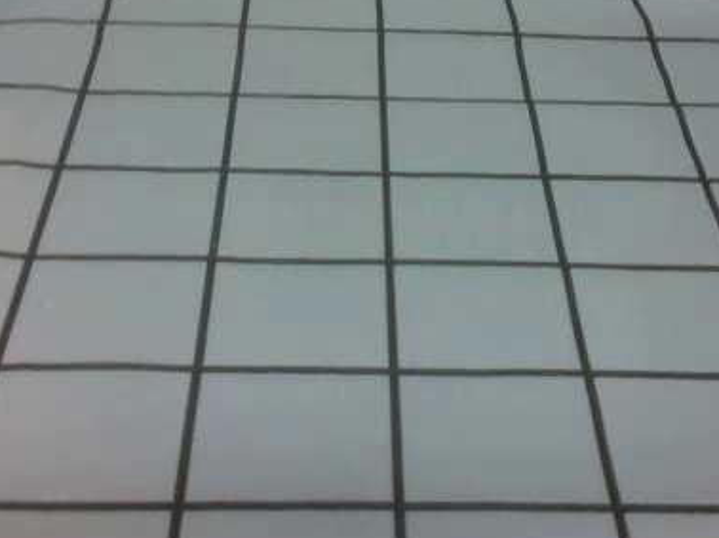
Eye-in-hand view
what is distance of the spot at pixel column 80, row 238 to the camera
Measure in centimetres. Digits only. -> 30.8
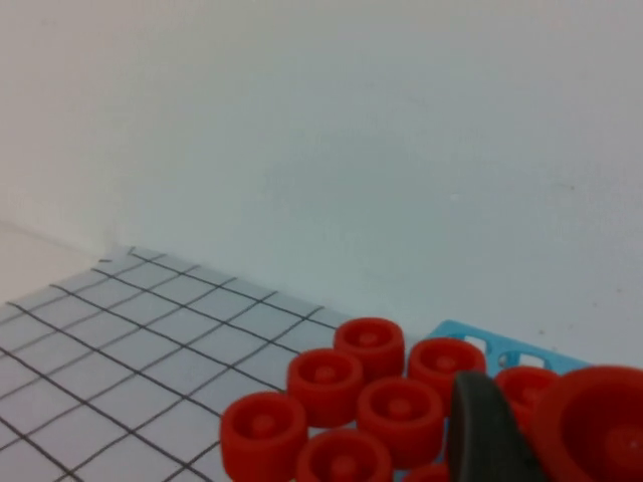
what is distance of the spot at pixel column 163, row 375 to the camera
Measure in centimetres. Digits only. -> 39.9
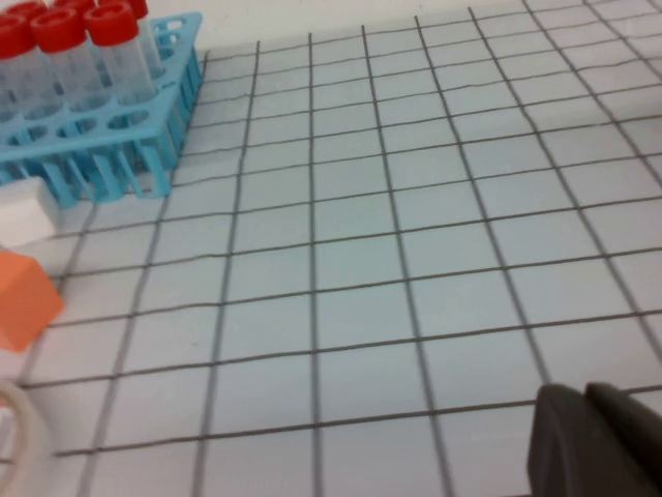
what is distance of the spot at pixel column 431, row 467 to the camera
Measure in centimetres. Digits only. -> 23.5
